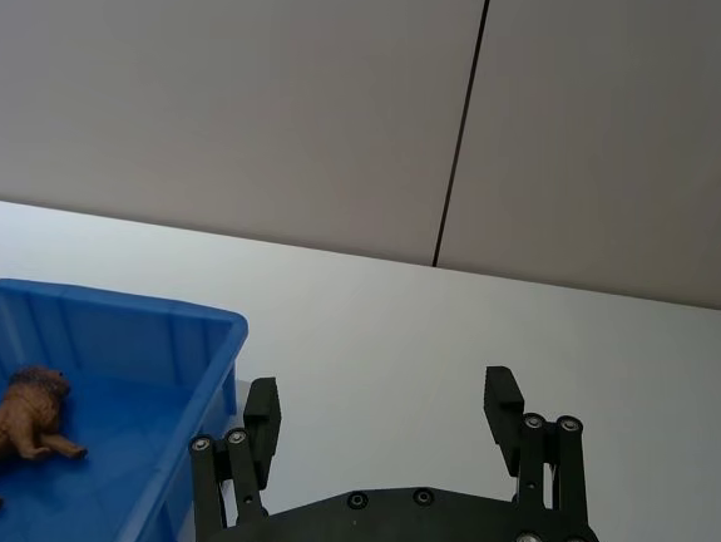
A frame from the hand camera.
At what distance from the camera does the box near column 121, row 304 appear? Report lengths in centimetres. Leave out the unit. 32.2
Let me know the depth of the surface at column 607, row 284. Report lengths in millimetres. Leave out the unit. 513
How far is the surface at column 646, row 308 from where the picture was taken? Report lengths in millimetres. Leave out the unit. 494
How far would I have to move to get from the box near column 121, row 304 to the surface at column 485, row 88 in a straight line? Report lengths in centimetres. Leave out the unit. 34.1
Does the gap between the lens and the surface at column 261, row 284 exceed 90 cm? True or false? false
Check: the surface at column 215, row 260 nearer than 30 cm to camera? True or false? false
